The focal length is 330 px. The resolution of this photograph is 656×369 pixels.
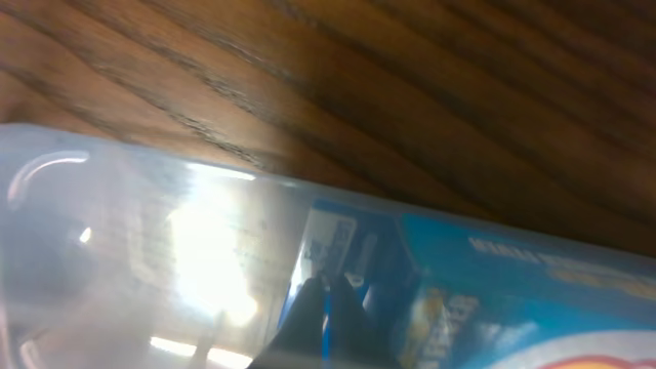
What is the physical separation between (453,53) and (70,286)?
0.430 feet

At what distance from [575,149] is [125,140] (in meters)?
0.132

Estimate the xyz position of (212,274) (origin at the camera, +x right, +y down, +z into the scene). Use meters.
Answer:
(-0.033, 0.027, 0.099)

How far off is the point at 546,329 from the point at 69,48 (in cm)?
15.6

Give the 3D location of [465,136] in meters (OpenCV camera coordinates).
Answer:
(0.040, -0.013, 0.095)

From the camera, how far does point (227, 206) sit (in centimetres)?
9.5

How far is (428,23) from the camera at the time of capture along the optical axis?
0.280ft

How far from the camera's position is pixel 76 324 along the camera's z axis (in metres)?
0.105

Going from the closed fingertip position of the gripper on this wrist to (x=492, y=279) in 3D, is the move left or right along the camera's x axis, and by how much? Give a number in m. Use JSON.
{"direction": "right", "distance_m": 0.049}

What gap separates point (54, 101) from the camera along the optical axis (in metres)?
0.093

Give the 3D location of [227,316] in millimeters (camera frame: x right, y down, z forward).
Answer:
(-30, 41, 102)

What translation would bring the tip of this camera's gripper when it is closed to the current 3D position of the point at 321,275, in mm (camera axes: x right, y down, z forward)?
(-1, -8, 3)

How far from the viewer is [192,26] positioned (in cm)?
8.6

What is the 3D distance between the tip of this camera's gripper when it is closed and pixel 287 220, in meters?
0.026

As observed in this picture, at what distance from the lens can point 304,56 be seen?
88mm

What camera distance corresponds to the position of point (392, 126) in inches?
3.72

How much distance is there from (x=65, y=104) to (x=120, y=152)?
0.067 feet

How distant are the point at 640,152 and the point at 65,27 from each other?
16.4 centimetres

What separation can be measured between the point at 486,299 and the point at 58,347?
0.137 metres

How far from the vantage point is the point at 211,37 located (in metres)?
0.087

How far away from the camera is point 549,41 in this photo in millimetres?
87
